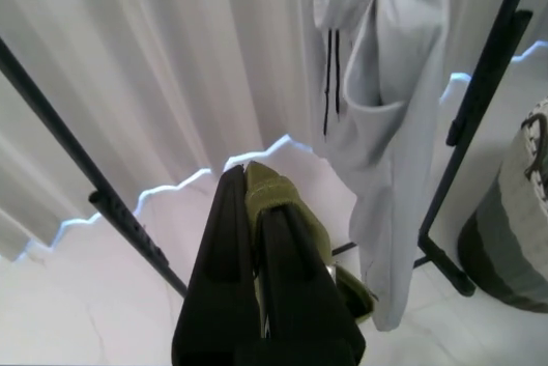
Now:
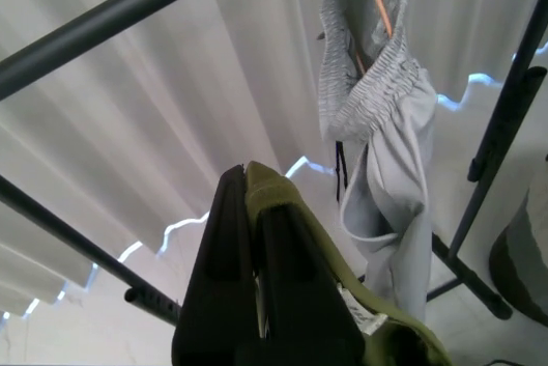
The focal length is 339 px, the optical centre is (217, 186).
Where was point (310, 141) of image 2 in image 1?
[295, 120]
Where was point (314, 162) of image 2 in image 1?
[297, 141]
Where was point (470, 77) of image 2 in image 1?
[452, 75]
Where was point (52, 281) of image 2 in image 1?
[17, 236]
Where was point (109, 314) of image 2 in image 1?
[72, 275]
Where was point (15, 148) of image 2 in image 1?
out of view
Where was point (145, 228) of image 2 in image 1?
[120, 189]
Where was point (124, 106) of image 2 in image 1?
[112, 48]
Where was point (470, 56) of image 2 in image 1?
[456, 51]
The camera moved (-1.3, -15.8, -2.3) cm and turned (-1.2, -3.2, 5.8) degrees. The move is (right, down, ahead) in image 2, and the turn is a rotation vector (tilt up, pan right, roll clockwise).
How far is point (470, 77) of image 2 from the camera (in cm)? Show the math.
Match in image 1: (452, 75)
Lens distortion: small
With the camera's turn undone = (452, 75) rotated by (1.2, 3.2, -5.8) degrees = (470, 37)
Parallax in y = 37 - 77 = -40 px
Pixels from centre = 37 - 186 = -149 px
Depth = (focal length * move down - pixels from centre * move ahead) / parallax = (339 * (-15.8) - (-149) * (-2.3)) / (-40) = (-5356.2 - 342.7) / (-40) = -5698.9 / (-40) = 142.5 cm
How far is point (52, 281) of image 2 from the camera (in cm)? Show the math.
Match in image 1: (17, 236)
Lens distortion: small
With the camera's turn undone = (17, 236) rotated by (1.2, 3.2, -5.8) degrees = (48, 246)
Parallax in y = 246 - 281 = -35 px
Pixels from centre = 246 - 186 = 60 px
Depth = (focal length * move down - pixels from centre * move ahead) / parallax = (339 * (-15.8) - 60 * (-2.3)) / (-35) = (-5356.2 - (-138)) / (-35) = -5218.2 / (-35) = 149.1 cm
